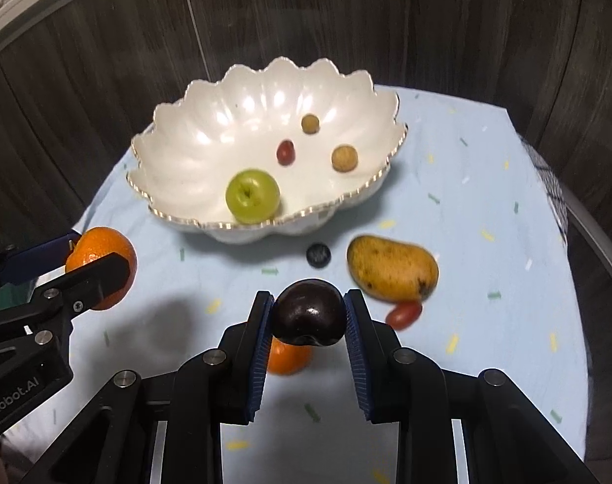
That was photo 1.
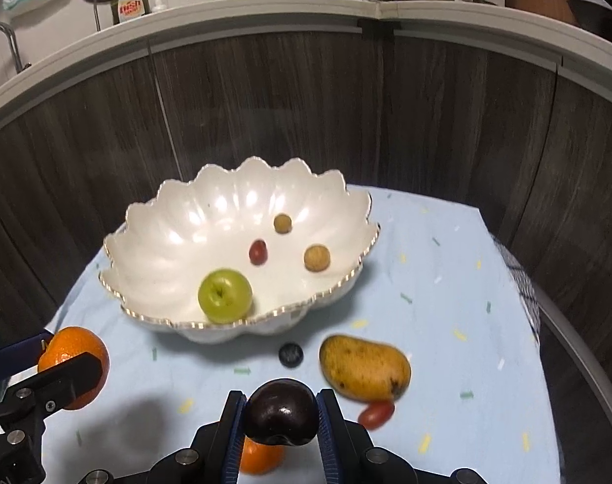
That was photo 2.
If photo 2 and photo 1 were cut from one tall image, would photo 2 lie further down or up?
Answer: up
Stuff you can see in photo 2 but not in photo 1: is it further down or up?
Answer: up
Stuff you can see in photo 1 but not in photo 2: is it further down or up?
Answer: down
